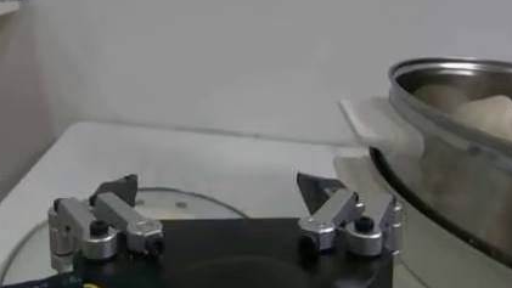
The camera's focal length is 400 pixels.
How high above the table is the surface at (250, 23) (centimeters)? 19.9 cm
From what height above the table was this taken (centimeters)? 31.0 cm
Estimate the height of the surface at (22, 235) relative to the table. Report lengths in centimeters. 0.0 cm
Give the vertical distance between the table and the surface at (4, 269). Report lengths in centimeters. 0.0 cm
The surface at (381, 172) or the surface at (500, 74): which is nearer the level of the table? the surface at (381, 172)
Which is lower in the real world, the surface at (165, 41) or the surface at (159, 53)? the surface at (159, 53)
